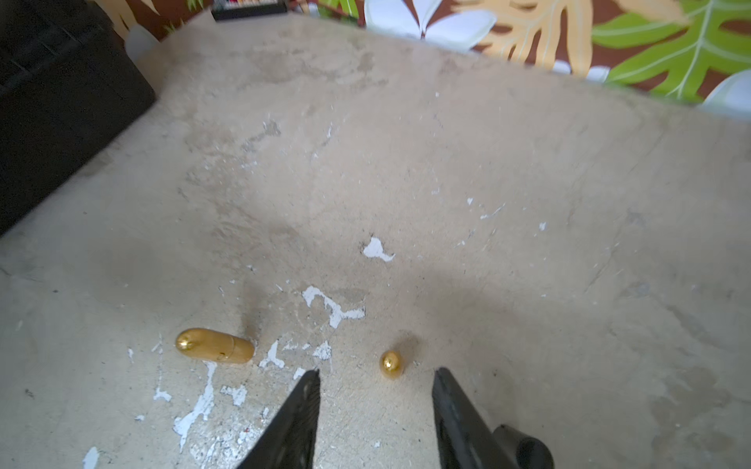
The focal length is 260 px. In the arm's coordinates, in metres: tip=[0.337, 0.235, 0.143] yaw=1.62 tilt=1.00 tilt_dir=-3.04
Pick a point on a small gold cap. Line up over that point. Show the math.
Small gold cap: at (392, 364)
Spot straight below the gripper: (388, 394)
Error right in the picture ≈ 0.004 m
Error up in the picture ≈ 0.016 m
Picture right, in the arm's axes = (cos(yaw), sin(yaw)) = (cos(1.62), sin(1.62)) = (-0.049, 0.999)
Picture up, in the arm's axes = (-sin(yaw), cos(yaw)) = (-0.999, -0.049)
Move = error right × picture right + error up × picture up = 0.004 × (-0.049, 0.999) + 0.016 × (-0.999, -0.049) = (-0.016, 0.003) m
New position = tip + move = (0.337, 0.235) + (-0.016, 0.003) = (0.321, 0.238) m
Distance to move = √((-0.016)² + 0.003²) = 0.016 m
Already lined up (within 0.02 m)? 0.016 < 0.02, so yes
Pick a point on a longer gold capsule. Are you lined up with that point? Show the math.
Longer gold capsule: at (214, 344)
Spot straight below the gripper: (388, 394)
Error right in the picture ≈ -0.119 m
Error up in the picture ≈ 0.025 m
Picture right, in the arm's axes = (cos(yaw), sin(yaw)) = (cos(1.62), sin(1.62)) = (-0.049, 0.999)
Picture up, in the arm's axes = (-sin(yaw), cos(yaw)) = (-0.999, -0.049)
Move = error right × picture right + error up × picture up = -0.119 × (-0.049, 0.999) + 0.025 × (-0.999, -0.049) = (-0.019, -0.120) m
New position = tip + move = (0.337, 0.235) + (-0.019, -0.120) = (0.318, 0.115) m
Distance to move = √((-0.019)² + (-0.120)²) = 0.121 m
Lined up (within 0.02 m)? 0.121 ≥ 0.02, so no
